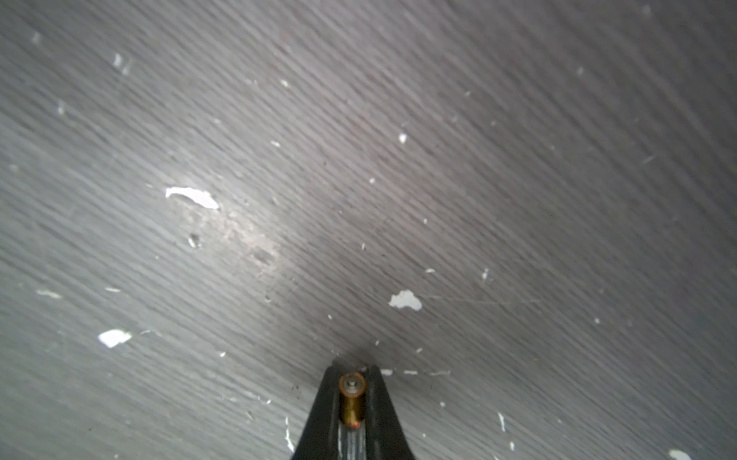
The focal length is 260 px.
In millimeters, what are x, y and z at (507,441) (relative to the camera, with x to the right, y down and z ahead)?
(64, 80, 105)

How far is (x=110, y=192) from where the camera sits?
0.08 meters

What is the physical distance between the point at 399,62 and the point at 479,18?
23 mm

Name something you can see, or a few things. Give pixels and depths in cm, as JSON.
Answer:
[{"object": "battery", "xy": [351, 398], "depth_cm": 8.4}]

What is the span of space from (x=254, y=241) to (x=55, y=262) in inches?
2.68

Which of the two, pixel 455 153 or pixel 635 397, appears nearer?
pixel 455 153

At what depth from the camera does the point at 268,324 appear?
0.09 m

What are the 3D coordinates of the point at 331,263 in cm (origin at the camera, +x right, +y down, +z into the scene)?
(-0.7, 1.0, 8.6)

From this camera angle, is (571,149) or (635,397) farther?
(635,397)

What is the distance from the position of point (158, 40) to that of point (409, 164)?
7.5 cm

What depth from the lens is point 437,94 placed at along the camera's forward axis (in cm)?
7.2

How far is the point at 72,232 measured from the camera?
3.28 inches

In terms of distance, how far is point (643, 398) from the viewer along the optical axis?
99mm

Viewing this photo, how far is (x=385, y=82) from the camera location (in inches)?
2.82

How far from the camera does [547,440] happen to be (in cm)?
10.5

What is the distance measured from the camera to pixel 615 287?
3.44 inches

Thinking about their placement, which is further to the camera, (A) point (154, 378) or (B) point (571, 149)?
(A) point (154, 378)

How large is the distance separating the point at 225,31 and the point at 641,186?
0.13 m
